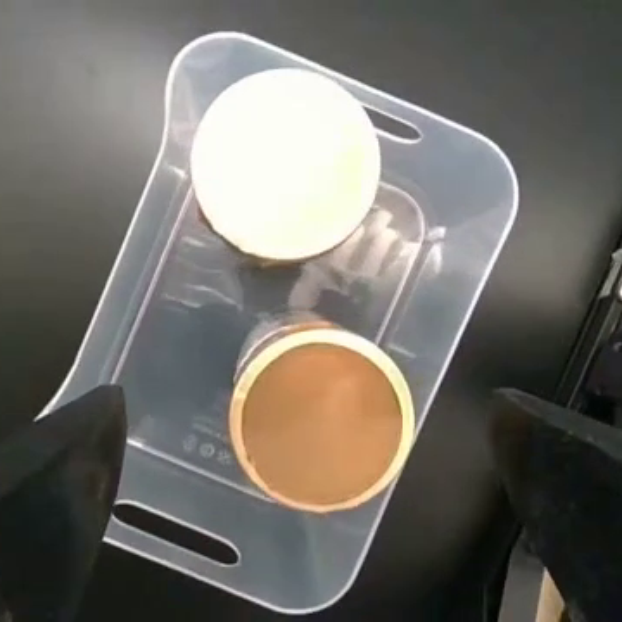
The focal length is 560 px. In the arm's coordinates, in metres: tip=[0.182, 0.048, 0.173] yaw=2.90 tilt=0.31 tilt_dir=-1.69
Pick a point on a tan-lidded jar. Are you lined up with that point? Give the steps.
Tan-lidded jar: at (322, 418)
Going straight down, the gripper lands at: (297, 368)
Offset right in the picture ≈ 0.007 m
Offset up in the picture ≈ -0.016 m
Picture right, in the arm's axes = (cos(yaw), sin(yaw)) = (cos(2.90), sin(2.90)) = (-0.971, 0.239)
Picture up, in the arm's axes = (-sin(yaw), cos(yaw)) = (-0.239, -0.971)
Move = offset right × picture right + offset up × picture up = 0.007 × (-0.971, 0.239) + (-0.016) × (-0.239, -0.971) = (-0.003, 0.017) m
Target = tip + move = (0.182, 0.048) + (-0.003, 0.017) = (0.179, 0.065) m
Distance to move = √((-0.003)² + 0.017²) = 0.017 m
Lined up (within 0.02 m)? 0.017 < 0.02, so yes
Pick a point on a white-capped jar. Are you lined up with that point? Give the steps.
White-capped jar: at (282, 163)
Going straight down, the gripper lands at: (297, 368)
Offset right in the picture ≈ -0.006 m
Offset up in the picture ≈ 0.060 m
Picture right, in the arm's axes = (cos(yaw), sin(yaw)) = (cos(2.90), sin(2.90)) = (-0.971, 0.239)
Picture up, in the arm's axes = (-sin(yaw), cos(yaw)) = (-0.239, -0.971)
Move = offset right × picture right + offset up × picture up = -0.006 × (-0.971, 0.239) + 0.060 × (-0.239, -0.971) = (-0.009, -0.060) m
Target = tip + move = (0.182, 0.048) + (-0.009, -0.060) = (0.173, -0.012) m
Distance to move = √((-0.009)² + (-0.060)²) = 0.061 m
Lined up (within 0.02 m)? 0.061 ≥ 0.02, so no
